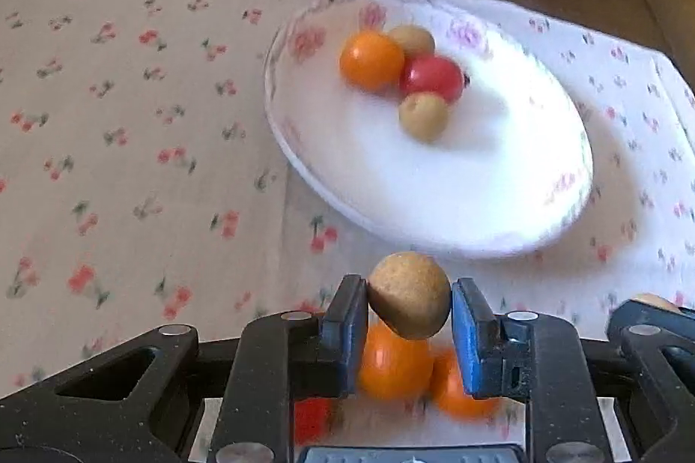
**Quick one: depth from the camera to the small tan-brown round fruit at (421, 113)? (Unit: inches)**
About 11.5 in

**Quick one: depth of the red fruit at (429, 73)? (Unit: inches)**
About 12.1 in

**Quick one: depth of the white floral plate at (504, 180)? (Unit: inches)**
About 12.2 in

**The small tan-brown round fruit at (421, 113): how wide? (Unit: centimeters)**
About 2.6 cm

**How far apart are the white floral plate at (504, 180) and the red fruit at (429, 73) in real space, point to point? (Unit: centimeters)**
About 7.3 cm

